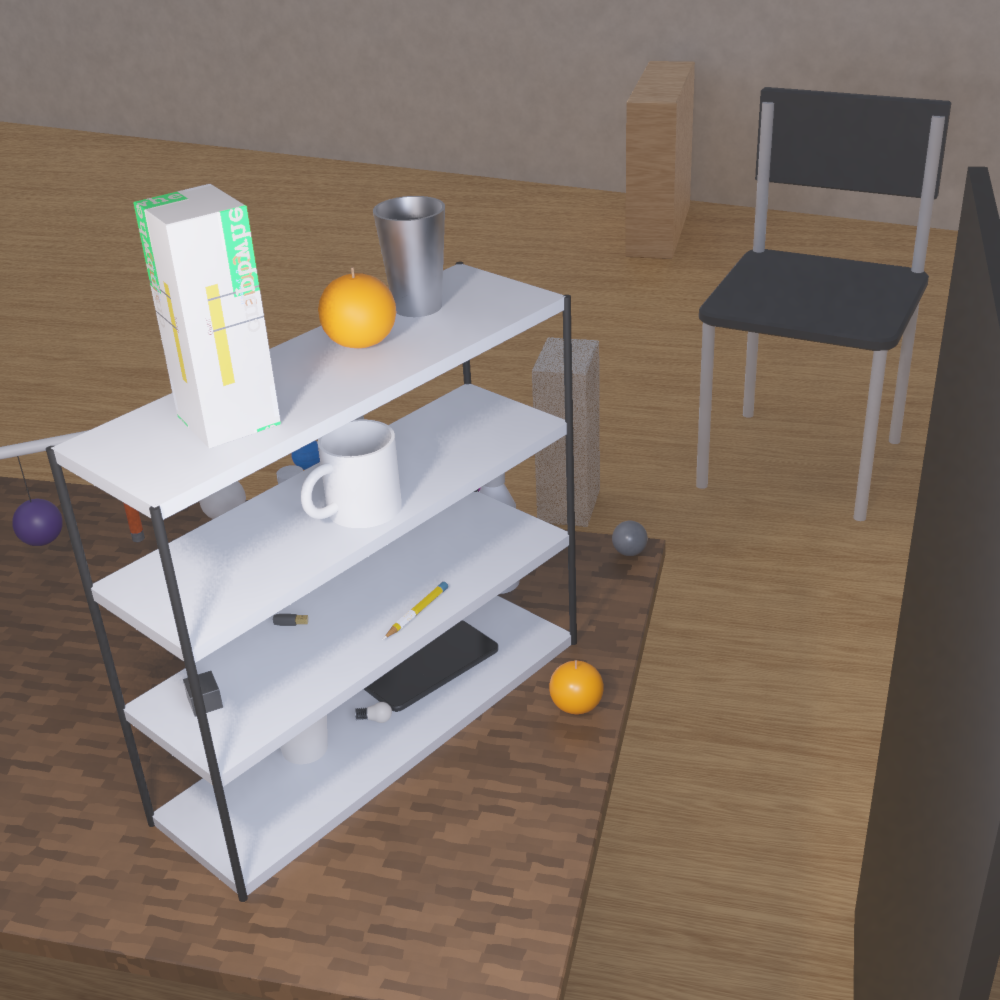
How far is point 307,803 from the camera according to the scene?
132.1cm

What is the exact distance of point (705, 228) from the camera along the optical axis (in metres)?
4.547

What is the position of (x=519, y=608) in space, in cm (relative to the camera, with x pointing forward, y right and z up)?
(158.2, 2.4, -13.4)

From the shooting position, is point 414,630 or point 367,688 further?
point 367,688

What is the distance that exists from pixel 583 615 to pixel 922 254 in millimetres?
1777

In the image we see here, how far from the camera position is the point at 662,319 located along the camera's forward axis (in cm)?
392.2

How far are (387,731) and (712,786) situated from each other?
3.374 ft

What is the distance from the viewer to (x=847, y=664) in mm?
2529

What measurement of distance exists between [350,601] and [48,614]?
50.0 centimetres

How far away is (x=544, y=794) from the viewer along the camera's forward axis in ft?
4.378

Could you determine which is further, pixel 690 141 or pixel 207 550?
pixel 690 141

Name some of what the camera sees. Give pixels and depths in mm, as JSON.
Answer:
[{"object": "box", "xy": [209, 312], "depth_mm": 1016}, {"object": "bulb", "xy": [375, 712], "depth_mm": 1406}]

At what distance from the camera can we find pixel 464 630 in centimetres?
153.7

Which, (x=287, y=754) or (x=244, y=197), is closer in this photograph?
(x=287, y=754)

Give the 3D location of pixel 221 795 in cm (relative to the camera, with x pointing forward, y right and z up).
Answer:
(115.8, -25.1, -26.7)

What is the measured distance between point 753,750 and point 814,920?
38.4 centimetres

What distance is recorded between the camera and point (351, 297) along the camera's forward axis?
117.6 cm

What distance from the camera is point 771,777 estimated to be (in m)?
2.281
